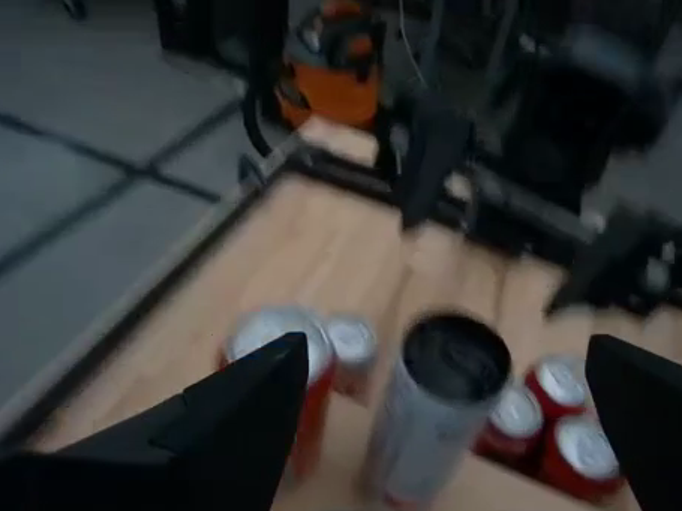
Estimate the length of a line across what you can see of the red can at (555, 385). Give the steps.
Physical size ~ 5.6 cm
Edges: (545, 359), (566, 415)
Size in pixels = sqrt((566 - 545)**2 + (415 - 359)**2) = 60 px
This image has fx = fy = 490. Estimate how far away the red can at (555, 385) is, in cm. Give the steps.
Distance from the camera = focal length * physical size / size in pixels = 490 * 5.6 / 60 = 45.7 cm
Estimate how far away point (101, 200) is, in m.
1.843
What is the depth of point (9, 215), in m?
1.703
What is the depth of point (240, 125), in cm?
240.1
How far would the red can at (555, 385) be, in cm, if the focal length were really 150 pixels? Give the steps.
Distance from the camera = focal length * physical size / size in pixels = 150 * 5.6 / 60 = 14.0 cm
